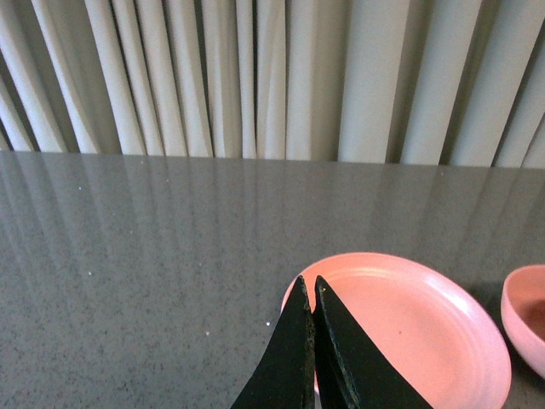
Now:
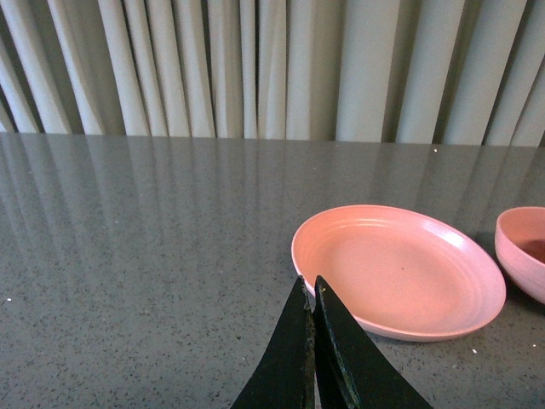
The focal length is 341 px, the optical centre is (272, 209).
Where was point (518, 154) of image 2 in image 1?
[529, 178]
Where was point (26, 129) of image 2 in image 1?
[21, 146]
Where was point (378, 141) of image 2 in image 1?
[382, 161]
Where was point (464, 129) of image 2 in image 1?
[474, 149]
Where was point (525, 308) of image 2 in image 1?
[532, 388]
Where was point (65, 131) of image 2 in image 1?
[61, 150]
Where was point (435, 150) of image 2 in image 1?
[442, 173]
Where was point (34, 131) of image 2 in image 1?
[29, 149]
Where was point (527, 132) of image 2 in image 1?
[541, 152]
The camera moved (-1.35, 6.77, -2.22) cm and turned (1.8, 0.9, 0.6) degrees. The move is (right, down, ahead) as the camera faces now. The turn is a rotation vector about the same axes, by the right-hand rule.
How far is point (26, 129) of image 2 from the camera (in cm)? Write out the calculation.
Same point in image 1: (21, 146)
Lens distortion: small
Corrected for the turn = (21, 146) rotated by (-1.8, -0.9, -0.6) degrees = (13, 159)
Shift in y = 159 - 129 = 30 px
Pixels from centre = 159 - 209 = -50 px
Depth = (focal length * move down - pixels from centre * move ahead) / shift = (341 * 6.77 - (-50) * (-2.22)) / 30 = (2308.57 - 111) / 30 = 2197.57 / 30 = 73.3 cm
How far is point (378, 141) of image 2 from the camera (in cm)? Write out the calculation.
Same point in image 1: (382, 161)
Lens distortion: small
Corrected for the turn = (382, 161) rotated by (-1.8, -0.9, -0.6) degrees = (375, 171)
Shift in y = 171 - 141 = 30 px
Pixels from centre = 171 - 209 = -38 px
Depth = (focal length * move down - pixels from centre * move ahead) / shift = (341 * 6.77 - (-38) * (-2.22)) / 30 = (2308.57 - 84.36) / 30 = 2224.21 / 30 = 74.1 cm
